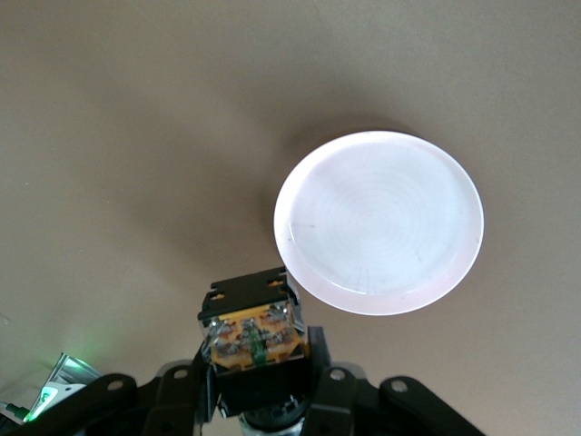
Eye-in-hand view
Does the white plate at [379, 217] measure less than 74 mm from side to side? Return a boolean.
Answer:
false
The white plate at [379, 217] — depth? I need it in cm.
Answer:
32.8
